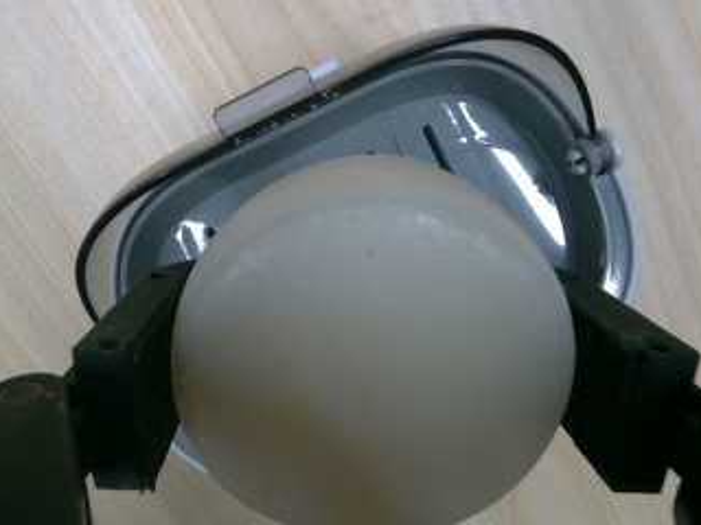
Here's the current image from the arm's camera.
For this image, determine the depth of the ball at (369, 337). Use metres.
Approximately 0.070 m.

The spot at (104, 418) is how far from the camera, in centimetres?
The camera is 6.6 cm from the spot at (104, 418).

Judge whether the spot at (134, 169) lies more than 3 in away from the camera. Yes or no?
yes

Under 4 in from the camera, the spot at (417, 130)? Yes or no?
no

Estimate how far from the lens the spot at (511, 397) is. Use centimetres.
It's roughly 7.6 cm from the lens.

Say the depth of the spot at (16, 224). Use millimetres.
About 154 mm from the camera.

